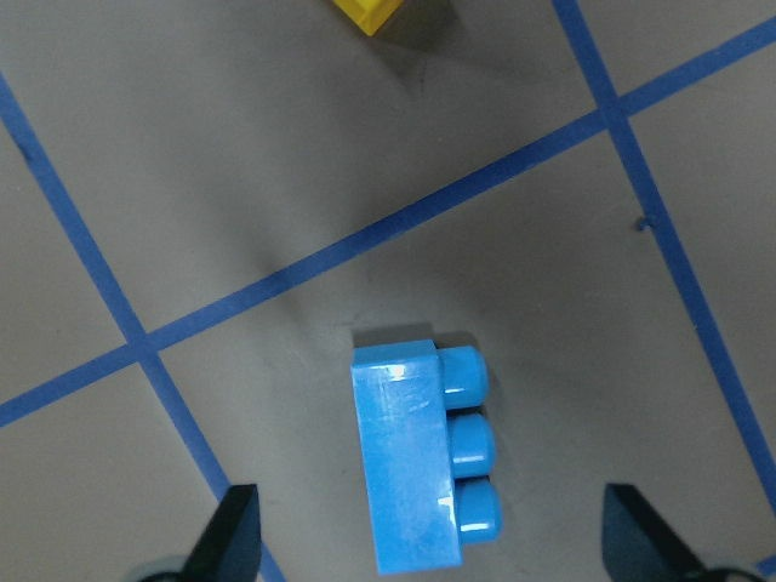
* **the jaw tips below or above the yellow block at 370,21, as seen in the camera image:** Below.
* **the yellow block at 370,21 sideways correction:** Left 0.8 inches.
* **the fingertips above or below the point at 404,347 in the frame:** Below.
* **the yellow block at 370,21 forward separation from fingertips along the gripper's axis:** 3.2 inches.
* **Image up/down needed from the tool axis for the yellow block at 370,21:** Up.
